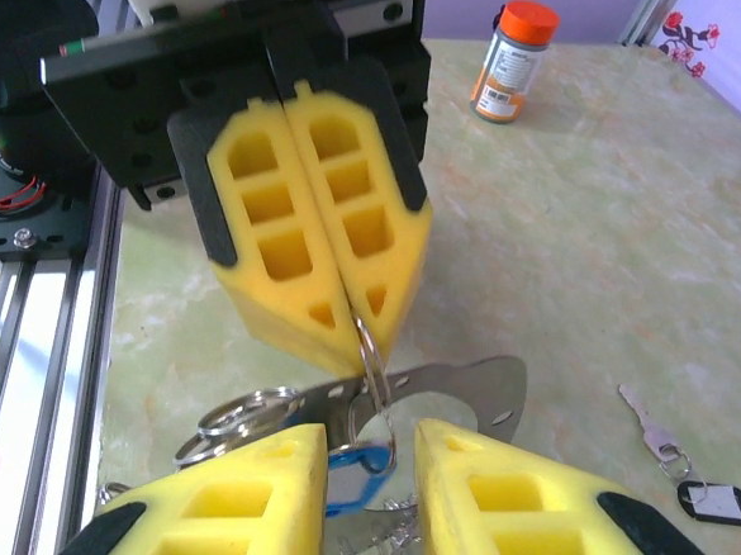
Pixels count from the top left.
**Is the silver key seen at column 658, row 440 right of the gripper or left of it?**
The silver key seen at column 658, row 440? right.

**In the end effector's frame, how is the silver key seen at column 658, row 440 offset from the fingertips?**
Move the gripper 188 mm right, 169 mm down and 165 mm forward.

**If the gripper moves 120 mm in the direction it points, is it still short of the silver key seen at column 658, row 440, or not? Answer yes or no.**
yes

